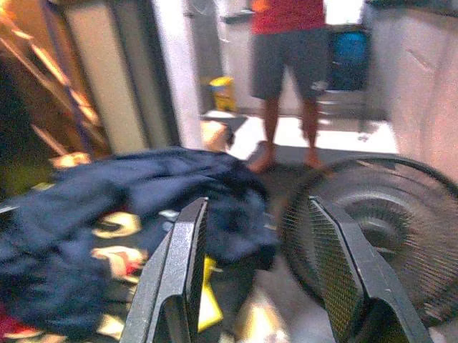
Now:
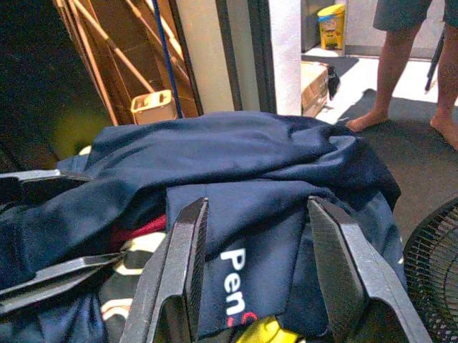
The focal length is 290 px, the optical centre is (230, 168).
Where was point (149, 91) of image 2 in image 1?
[60, 154]
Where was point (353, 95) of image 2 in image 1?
[248, 146]
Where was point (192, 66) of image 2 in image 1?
[105, 129]
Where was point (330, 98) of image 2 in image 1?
[229, 149]
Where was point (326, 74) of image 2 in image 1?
[223, 131]
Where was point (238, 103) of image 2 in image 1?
hidden
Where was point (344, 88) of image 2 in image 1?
[239, 140]
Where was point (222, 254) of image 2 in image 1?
[164, 219]
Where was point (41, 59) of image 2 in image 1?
out of view
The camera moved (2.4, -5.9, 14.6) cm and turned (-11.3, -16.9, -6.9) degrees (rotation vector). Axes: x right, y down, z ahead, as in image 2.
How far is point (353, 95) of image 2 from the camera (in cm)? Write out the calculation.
In image 1: (248, 146)
Lens distortion: small
Corrected for the turn = (248, 146) rotated by (11.3, 16.9, 6.9) degrees = (347, 91)
Disparity in x = 347 - 353 = -6 px, too small to triangulate
Depth by eye ≈ 129.6 cm
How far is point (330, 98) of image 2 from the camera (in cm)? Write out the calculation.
In image 1: (229, 149)
Lens distortion: small
Corrected for the turn = (229, 149) rotated by (11.3, 16.9, 6.9) degrees = (325, 93)
Disparity in x = 325 - 330 = -5 px, too small to triangulate
Depth by eye ≈ 126.1 cm
